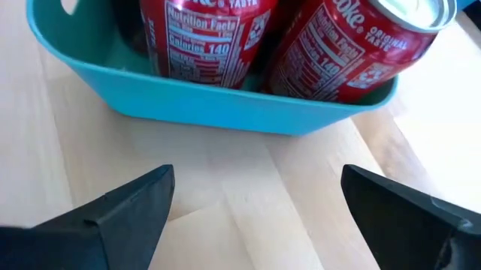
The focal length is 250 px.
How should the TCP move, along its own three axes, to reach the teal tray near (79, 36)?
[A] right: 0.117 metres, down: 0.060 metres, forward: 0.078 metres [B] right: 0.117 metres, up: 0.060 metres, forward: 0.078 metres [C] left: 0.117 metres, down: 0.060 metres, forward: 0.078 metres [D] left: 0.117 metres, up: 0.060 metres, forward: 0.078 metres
[D]
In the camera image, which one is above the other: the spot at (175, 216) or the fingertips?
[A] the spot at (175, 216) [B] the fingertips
[B]
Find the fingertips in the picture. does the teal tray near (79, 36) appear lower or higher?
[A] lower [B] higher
[B]
